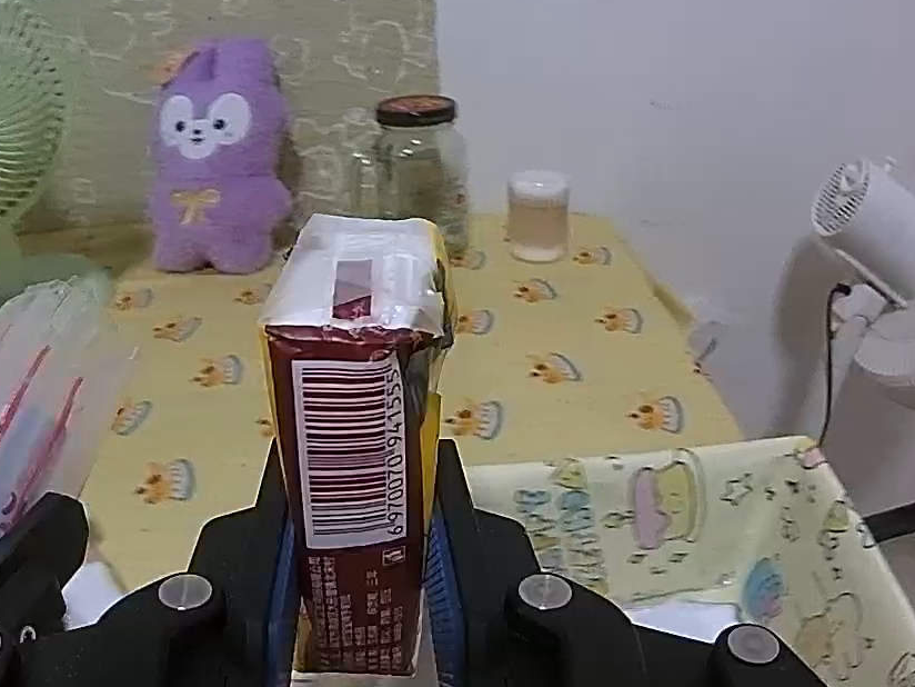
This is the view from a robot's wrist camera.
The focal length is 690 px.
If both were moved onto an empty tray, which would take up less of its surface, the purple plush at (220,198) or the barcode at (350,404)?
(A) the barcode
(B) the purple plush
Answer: (A)
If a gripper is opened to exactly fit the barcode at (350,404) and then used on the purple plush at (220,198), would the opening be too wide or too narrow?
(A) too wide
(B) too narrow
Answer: (B)
